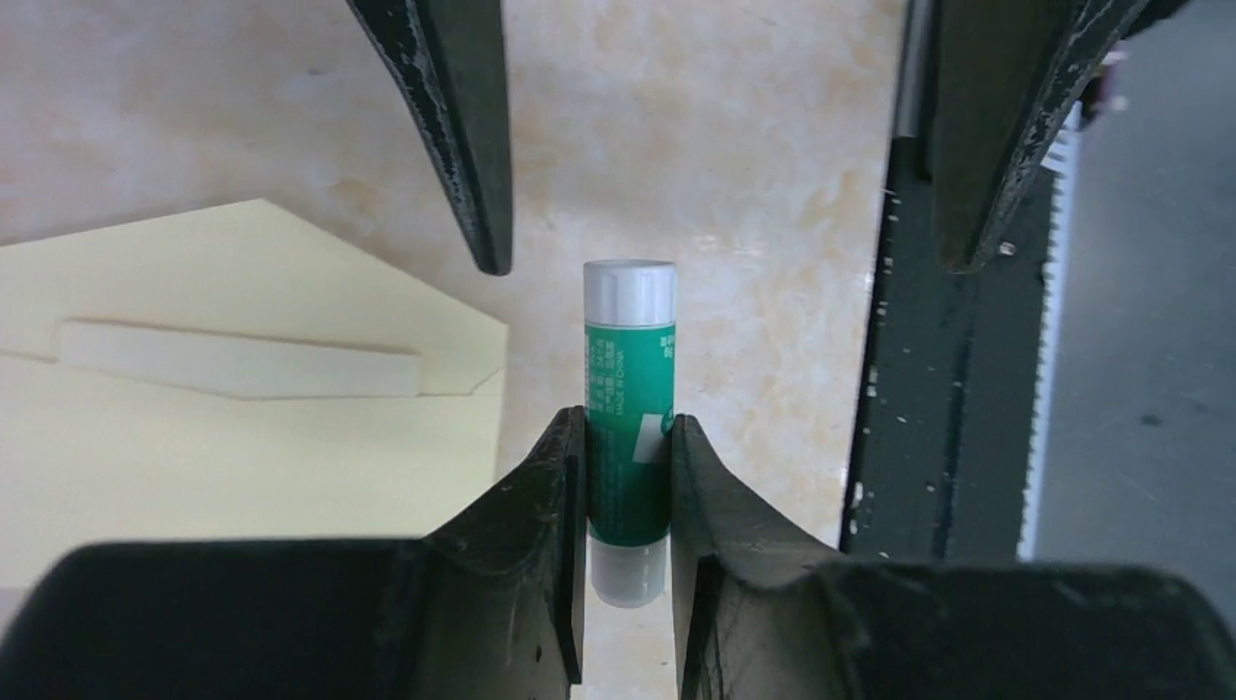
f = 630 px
Prompt: What is the longest measurement of the green label, in millimetres? Digits only.
Response: 45

Prompt: The green label — how wide is it in reality, in millimetres? Digits only.
Response: 17

Prompt: Which is further off, the green glue stick or the envelope?
Response: envelope

